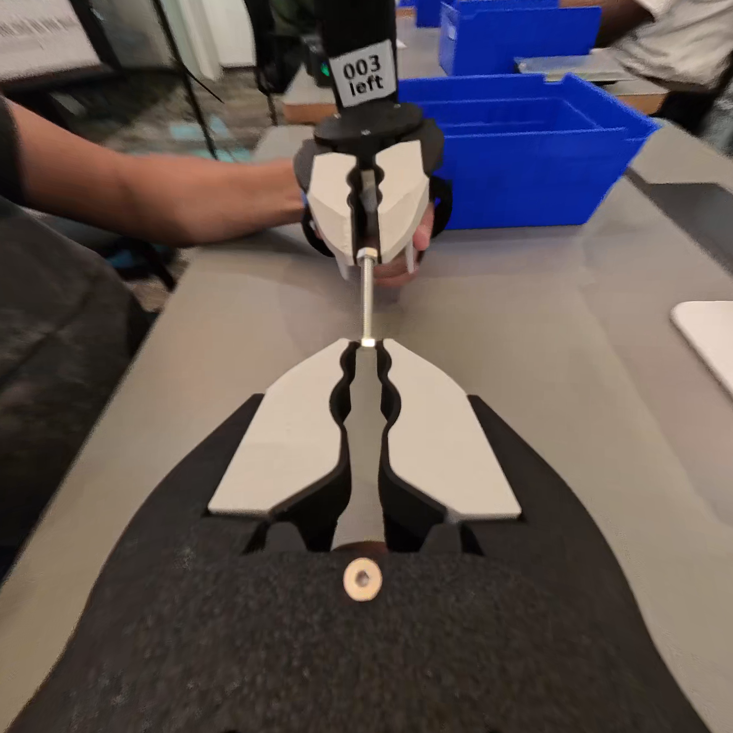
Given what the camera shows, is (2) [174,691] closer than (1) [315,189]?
Yes

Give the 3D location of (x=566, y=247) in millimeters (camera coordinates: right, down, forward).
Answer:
(229, -137, 353)

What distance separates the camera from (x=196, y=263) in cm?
35.5

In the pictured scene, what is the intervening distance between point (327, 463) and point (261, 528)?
0.019 m

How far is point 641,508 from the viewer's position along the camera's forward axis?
0.624ft

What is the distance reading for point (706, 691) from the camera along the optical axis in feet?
0.469

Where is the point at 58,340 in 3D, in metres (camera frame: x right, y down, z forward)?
(-0.250, -0.021, 0.250)

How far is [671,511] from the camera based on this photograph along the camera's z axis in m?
0.189

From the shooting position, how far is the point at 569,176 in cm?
32.5

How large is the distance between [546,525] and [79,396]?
0.345 m

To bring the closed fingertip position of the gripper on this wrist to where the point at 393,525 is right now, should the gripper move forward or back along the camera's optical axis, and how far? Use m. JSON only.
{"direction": "forward", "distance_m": 0.045}

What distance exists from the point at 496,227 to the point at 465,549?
0.404 meters

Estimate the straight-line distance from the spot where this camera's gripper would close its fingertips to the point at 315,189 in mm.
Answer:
94

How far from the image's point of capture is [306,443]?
0.078 meters

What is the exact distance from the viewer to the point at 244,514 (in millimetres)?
63

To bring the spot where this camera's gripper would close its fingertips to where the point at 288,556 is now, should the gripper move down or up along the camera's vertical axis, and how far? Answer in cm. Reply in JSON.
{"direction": "down", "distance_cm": 4.2}

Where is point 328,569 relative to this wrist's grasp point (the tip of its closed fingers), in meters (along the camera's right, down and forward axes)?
(-0.006, 0.043, -0.093)

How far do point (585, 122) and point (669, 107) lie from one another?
888 mm

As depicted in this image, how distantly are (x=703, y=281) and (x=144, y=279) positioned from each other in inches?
74.30

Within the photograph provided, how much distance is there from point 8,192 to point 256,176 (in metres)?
0.223

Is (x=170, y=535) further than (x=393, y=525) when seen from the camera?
No

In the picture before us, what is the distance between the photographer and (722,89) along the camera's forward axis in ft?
2.776

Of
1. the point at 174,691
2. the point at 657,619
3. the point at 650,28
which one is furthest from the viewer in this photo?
the point at 650,28

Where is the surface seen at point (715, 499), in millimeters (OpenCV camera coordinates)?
(218, 83, 192)

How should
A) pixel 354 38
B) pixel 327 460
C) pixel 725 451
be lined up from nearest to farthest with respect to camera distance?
pixel 327 460 < pixel 354 38 < pixel 725 451

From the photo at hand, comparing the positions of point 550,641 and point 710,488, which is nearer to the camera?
point 550,641

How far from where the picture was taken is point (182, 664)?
41mm
